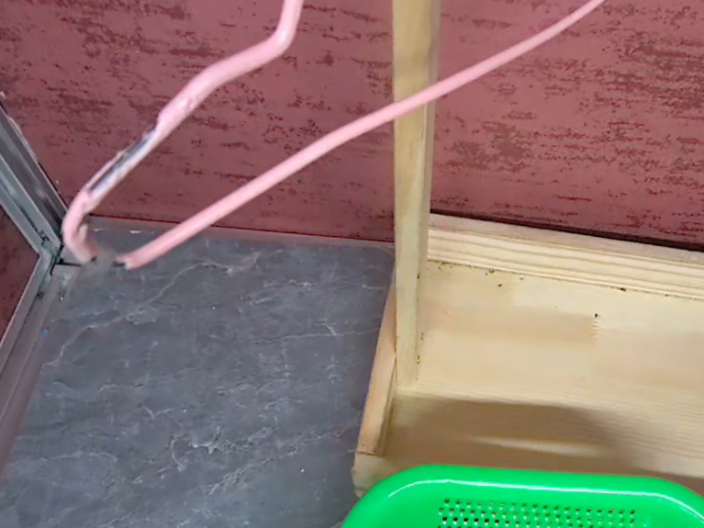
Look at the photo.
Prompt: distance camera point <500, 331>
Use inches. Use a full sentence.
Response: Relative to the camera, point <500, 331> sits at a depth of 21.5 in.

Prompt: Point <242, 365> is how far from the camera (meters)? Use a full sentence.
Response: Measured from the camera, point <242, 365> is 0.553 m away.

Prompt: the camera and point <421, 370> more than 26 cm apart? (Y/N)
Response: Y

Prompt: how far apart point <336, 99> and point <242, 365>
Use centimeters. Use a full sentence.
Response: The distance separating point <336, 99> and point <242, 365> is roughly 22.5 cm.

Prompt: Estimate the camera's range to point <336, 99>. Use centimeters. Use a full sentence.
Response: Point <336, 99> sits 51.9 cm from the camera.

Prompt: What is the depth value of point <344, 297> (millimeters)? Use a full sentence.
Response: Relative to the camera, point <344, 297> sits at a depth of 586 mm.

